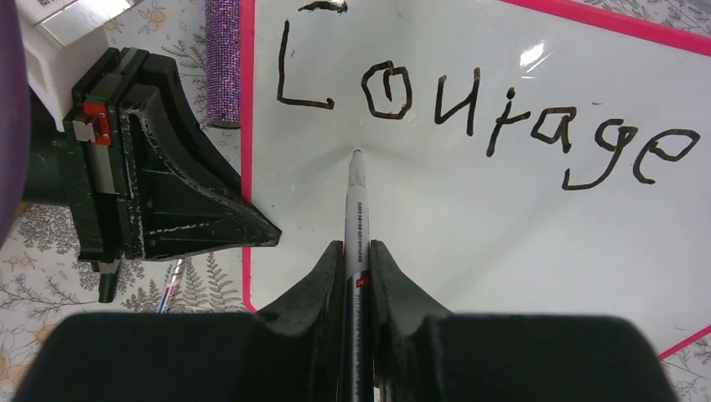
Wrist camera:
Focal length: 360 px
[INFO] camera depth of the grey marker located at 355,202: 6 in.
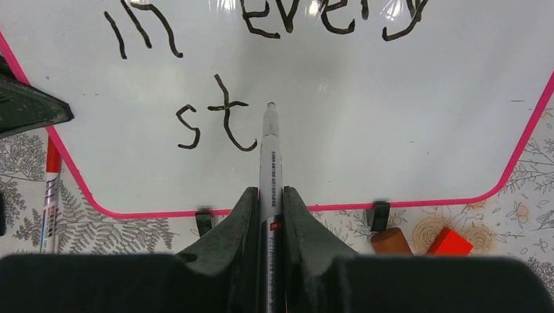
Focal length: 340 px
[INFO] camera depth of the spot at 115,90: 9 in.
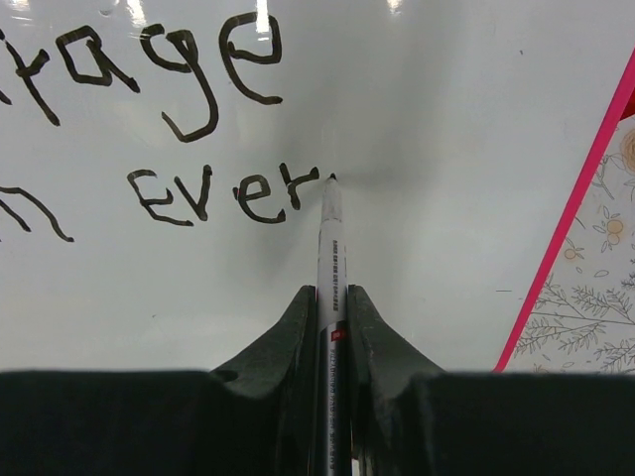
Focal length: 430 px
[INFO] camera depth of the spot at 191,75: 6 in.
